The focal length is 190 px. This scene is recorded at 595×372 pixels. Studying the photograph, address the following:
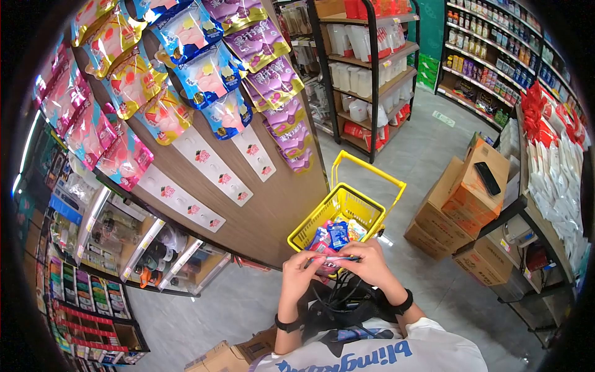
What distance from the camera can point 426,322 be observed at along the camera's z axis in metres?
0.272

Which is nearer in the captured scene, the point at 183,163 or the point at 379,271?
the point at 379,271

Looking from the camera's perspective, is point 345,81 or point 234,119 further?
point 345,81

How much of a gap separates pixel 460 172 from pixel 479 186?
1.071ft

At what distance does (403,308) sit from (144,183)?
0.628 meters

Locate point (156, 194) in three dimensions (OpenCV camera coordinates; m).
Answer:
(-0.356, -0.002, 0.354)

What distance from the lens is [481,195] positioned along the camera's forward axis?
0.495 m

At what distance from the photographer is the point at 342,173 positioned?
151.5 cm

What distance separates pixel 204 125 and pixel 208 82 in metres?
0.121

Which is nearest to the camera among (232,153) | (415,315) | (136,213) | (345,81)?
(415,315)

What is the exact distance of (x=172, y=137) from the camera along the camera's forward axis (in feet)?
0.968

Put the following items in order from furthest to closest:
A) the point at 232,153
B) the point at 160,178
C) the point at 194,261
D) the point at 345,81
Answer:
1. the point at 194,261
2. the point at 345,81
3. the point at 232,153
4. the point at 160,178

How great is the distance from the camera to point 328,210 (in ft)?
3.363

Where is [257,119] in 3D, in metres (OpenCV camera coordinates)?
(-0.124, -0.193, 0.454)

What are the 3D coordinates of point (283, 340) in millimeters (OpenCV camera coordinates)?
(-50, 330, 340)

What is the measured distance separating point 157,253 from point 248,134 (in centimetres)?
100.7

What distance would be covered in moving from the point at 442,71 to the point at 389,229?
2.230 m

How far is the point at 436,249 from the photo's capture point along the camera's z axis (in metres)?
0.973

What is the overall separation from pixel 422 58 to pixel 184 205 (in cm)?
277.5

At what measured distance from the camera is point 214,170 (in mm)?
450

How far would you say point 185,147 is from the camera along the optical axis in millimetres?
355

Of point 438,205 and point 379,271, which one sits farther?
point 438,205

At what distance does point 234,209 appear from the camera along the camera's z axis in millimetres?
586
